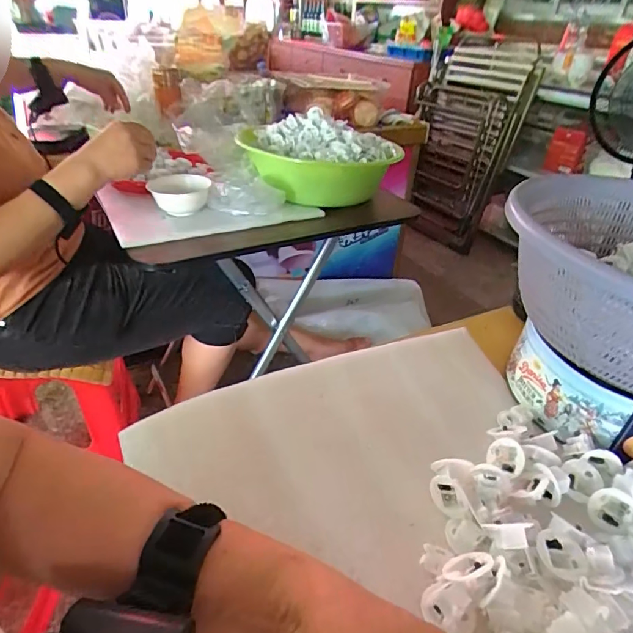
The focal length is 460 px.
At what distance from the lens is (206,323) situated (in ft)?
3.14

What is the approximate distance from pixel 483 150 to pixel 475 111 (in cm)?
23.1

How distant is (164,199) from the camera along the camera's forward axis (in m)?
0.83

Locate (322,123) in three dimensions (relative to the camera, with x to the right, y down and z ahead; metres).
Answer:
(0.012, -0.405, 0.962)

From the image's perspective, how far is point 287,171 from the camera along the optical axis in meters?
0.84

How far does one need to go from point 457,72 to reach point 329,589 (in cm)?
271.8

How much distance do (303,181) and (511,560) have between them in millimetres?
699

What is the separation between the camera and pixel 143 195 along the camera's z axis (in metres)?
0.90

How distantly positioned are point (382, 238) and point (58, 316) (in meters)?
1.20

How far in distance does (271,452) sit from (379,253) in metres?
1.44

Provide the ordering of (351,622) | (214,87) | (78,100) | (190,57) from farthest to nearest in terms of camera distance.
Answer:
(190,57), (78,100), (214,87), (351,622)

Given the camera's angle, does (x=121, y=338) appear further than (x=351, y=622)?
Yes

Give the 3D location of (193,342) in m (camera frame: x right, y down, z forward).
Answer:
(-0.270, 0.057, 1.010)

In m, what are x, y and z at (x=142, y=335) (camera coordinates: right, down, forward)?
(-0.322, 0.036, 0.848)

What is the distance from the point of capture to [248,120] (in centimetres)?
105.7

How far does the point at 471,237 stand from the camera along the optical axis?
2230 mm

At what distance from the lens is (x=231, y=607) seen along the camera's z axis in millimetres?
256

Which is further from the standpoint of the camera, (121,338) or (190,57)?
(190,57)

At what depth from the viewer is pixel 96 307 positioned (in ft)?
2.74

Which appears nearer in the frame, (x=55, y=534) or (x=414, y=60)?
(x=55, y=534)

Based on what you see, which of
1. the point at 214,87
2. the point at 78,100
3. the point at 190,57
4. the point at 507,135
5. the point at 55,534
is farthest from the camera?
the point at 507,135

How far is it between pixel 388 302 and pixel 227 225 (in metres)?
0.92

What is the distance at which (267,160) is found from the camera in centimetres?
85.2
